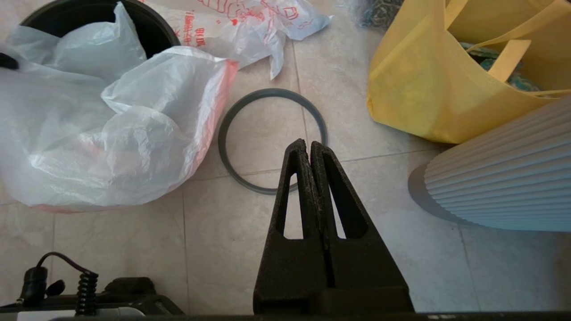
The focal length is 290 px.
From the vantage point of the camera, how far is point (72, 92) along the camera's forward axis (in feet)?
1.468

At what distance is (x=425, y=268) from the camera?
618 mm

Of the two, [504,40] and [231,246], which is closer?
[504,40]

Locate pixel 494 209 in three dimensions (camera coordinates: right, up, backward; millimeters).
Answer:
(308, -70, -418)

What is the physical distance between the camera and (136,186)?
1.360 ft

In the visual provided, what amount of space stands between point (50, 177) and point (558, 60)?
0.795 metres

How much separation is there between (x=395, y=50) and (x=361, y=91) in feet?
0.533

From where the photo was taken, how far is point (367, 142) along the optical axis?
2.223ft

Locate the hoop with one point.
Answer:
(272,137)

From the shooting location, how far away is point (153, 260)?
0.637 m

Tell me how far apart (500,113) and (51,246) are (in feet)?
3.017

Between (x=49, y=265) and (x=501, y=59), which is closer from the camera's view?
(x=501, y=59)

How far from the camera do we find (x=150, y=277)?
630 mm

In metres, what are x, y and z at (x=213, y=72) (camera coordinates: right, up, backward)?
(-0.121, 0.151, -0.473)

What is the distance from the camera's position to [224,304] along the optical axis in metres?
0.615

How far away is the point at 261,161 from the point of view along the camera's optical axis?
0.678 m

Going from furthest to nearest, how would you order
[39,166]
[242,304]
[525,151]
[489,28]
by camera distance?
[242,304], [489,28], [39,166], [525,151]

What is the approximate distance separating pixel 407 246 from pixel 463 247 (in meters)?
0.125
